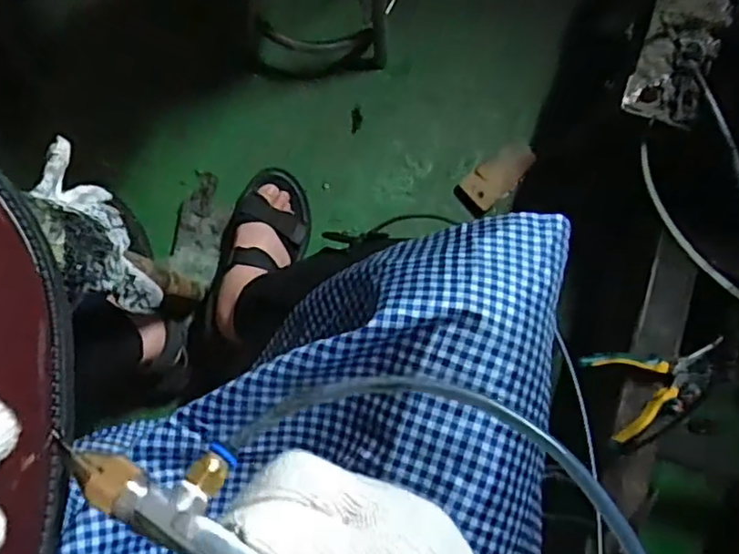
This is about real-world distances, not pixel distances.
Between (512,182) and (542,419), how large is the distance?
539 mm

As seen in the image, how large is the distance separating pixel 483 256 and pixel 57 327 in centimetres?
30.5

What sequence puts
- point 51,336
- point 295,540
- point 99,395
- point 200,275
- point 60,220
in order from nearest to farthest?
point 295,540 < point 51,336 < point 60,220 < point 99,395 < point 200,275

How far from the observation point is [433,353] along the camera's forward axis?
0.419m

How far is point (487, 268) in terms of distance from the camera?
442 mm

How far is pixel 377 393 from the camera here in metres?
0.436

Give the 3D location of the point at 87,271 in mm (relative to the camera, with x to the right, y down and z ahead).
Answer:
(-182, -3, 397)

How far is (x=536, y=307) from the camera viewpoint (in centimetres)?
43.9

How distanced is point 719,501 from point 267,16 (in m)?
1.047

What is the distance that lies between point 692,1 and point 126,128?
76.4 centimetres

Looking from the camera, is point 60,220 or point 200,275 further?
point 200,275

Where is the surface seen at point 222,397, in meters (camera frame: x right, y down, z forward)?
(-0.105, 0.086, 0.441)

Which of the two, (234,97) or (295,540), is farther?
(234,97)

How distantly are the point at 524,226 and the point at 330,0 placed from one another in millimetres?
677

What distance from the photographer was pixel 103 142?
0.908 metres

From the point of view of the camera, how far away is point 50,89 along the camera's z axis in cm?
89.7

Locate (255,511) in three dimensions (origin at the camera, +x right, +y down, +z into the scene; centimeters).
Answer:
(-3.7, 7.7, 20.3)

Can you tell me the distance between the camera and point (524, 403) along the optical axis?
16.44 inches

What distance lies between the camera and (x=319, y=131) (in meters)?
0.937

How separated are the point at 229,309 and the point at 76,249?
1.170 feet

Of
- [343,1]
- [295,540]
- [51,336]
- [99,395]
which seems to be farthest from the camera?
[343,1]

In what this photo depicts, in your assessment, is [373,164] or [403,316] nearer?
[403,316]

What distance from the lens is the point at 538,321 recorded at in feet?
1.435
